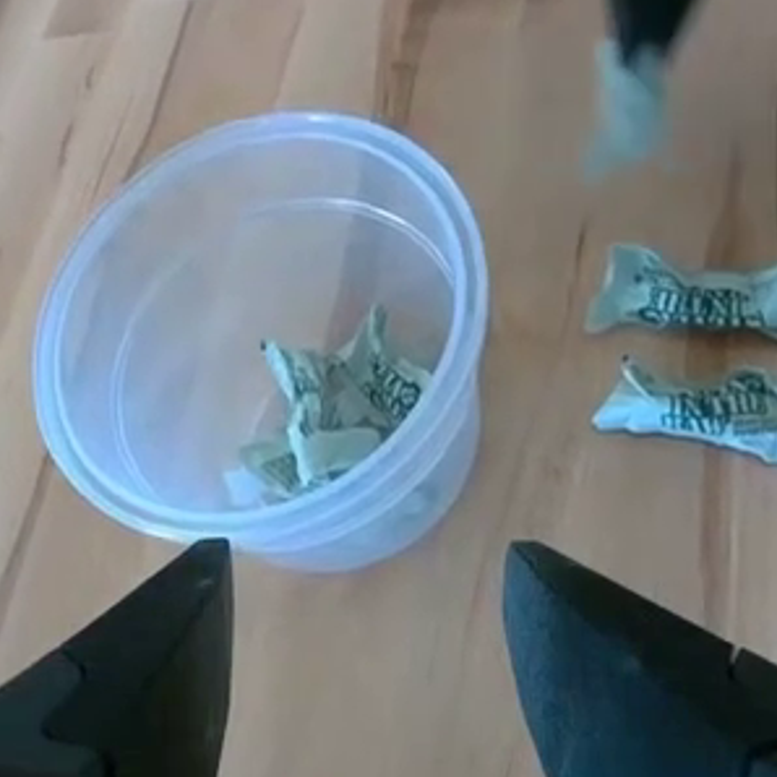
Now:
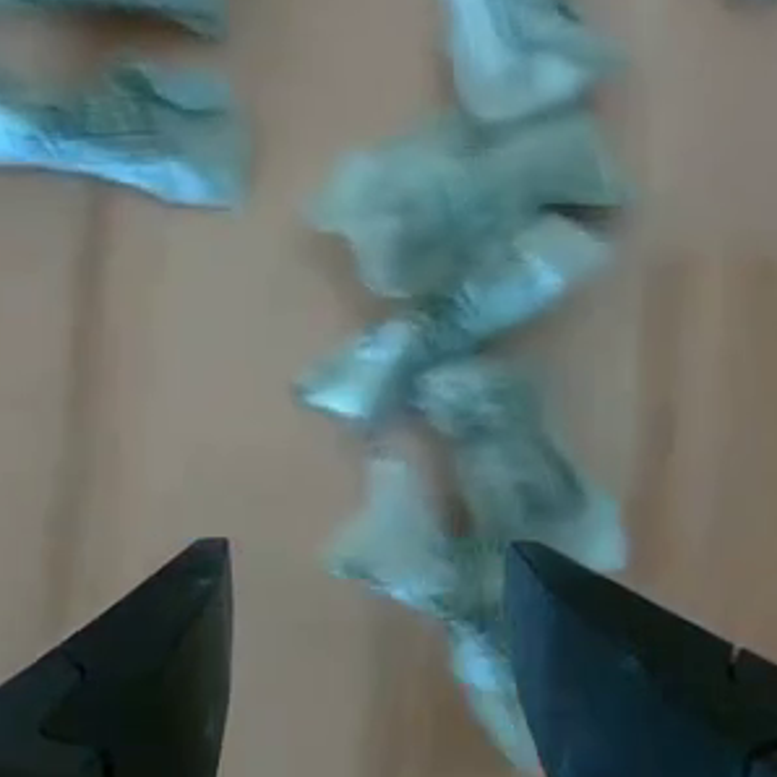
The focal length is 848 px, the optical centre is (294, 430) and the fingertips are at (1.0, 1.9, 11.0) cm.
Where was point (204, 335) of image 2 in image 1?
out of view
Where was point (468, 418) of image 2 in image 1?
out of view
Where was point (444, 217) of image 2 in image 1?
out of view
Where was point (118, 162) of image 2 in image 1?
[731, 433]
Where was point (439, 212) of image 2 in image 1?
out of view
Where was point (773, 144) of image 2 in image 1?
out of view
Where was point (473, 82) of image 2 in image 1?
out of view
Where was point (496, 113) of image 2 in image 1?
out of view
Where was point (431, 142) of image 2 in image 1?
out of view
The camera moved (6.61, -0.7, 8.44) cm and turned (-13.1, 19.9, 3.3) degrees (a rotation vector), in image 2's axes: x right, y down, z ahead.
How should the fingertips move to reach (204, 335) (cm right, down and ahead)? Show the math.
In image 1: out of view, so can't triangulate
Depth ≈ 15.5 cm
Right of the camera = (x − centre x) × depth ÷ focal length = (204 − 294) × 15.5 ÷ 848 = -1.6 cm
Down from the camera = (y − centre y) × depth ÷ focal length = (335 − 430) × 15.5 ÷ 848 = -1.7 cm
From the fingertips = (right, down, depth) − fingertips = (-1.6, -1.7, 15.5) − (1.0, 1.9, 11.0) = (-2.6, -3.6, 4.5) cm
If I closed now, would that point be between the fingertips? no
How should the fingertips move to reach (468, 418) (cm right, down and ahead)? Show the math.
In image 1: out of view, so can't triangulate
Depth ≈ 14.0 cm
Right of the camera = (x − centre x) × depth ÷ focal length = (468 − 294) × 14.0 ÷ 848 = 2.9 cm
Down from the camera = (y − centre y) × depth ÷ focal length = (418 − 430) × 14.0 ÷ 848 = -0.2 cm
From the fingertips = (right, down, depth) − fingertips = (2.9, -0.2, 14.0) − (1.0, 1.9, 11.0) = (1.9, -2.1, 3.0) cm
If I closed now, would that point be between the fingertips? no
